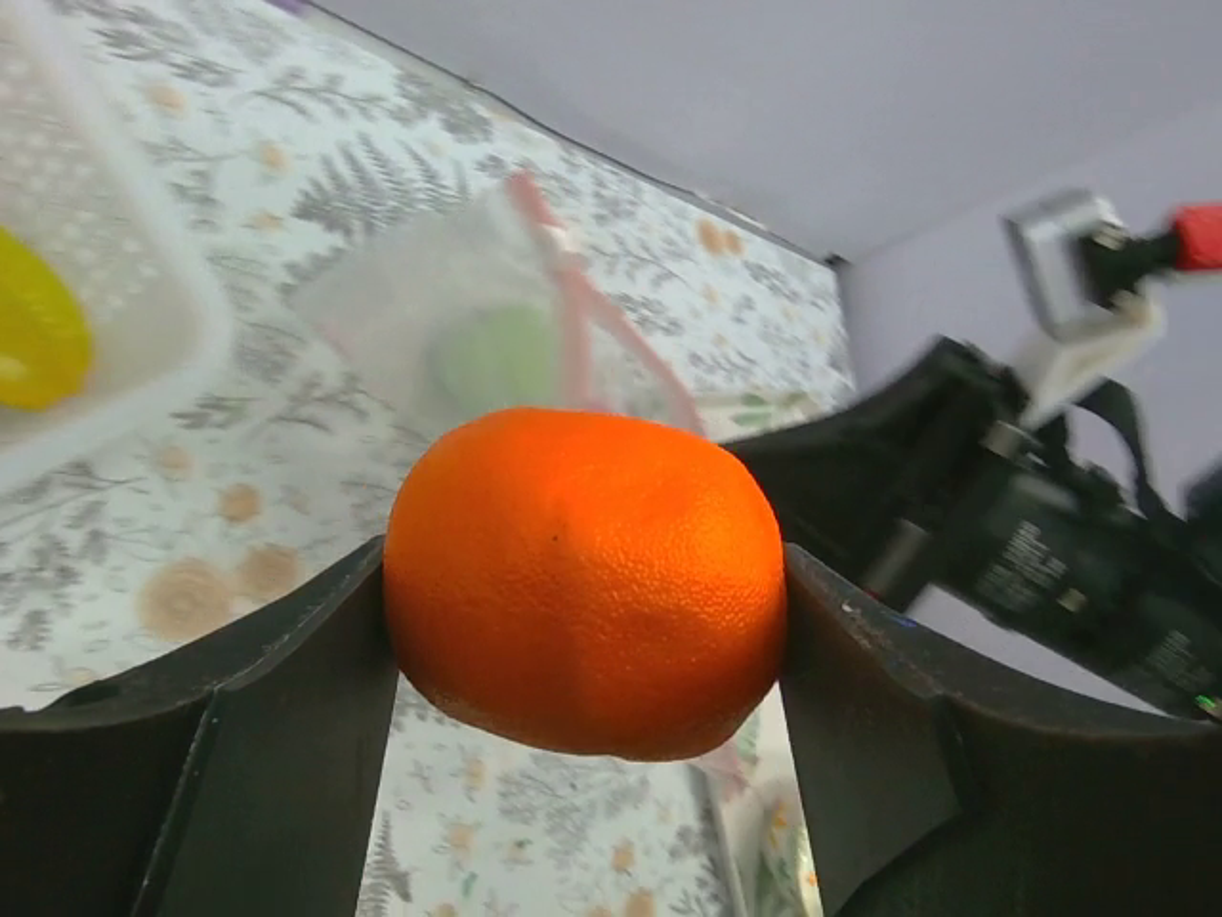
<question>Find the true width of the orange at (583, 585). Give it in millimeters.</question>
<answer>about 64 millimeters</answer>
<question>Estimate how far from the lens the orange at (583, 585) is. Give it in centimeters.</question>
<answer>about 10.8 centimeters</answer>
